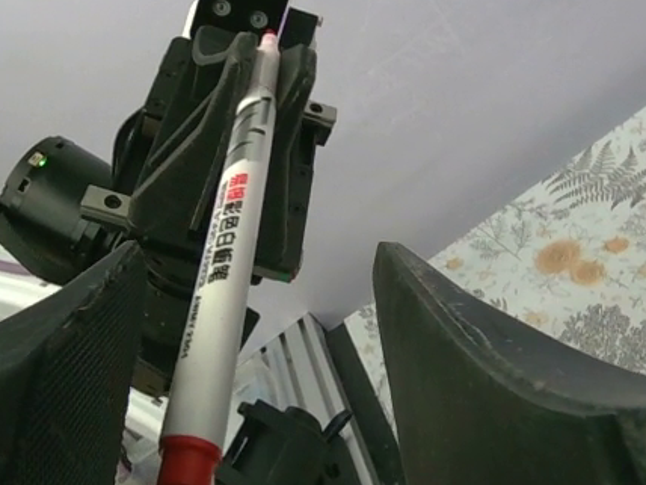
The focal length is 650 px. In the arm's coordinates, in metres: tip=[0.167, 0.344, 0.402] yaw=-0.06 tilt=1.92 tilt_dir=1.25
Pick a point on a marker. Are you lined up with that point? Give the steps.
Marker: pixel (195, 423)
Going straight down, the gripper lands at: (262, 258)
Offset right in the picture ≈ -0.009 m
Offset up in the picture ≈ -0.049 m
Picture right, in the arm's axes = (cos(yaw), sin(yaw)) = (cos(-0.06), sin(-0.06)) = (0.998, -0.060)
Picture up, in the arm's axes = (-sin(yaw), cos(yaw)) = (0.060, 0.998)
Move = offset right × picture right + offset up × picture up = -0.009 × (0.998, -0.060) + (-0.049) × (0.060, 0.998) = (-0.012, -0.048) m
Goal = tip + move = (0.167, 0.344) + (-0.012, -0.048) = (0.155, 0.296) m
Distance to move = √((-0.012)² + (-0.048)²) = 0.049 m
Lined up (within 0.02 m)? 0.049 ≥ 0.02, so no
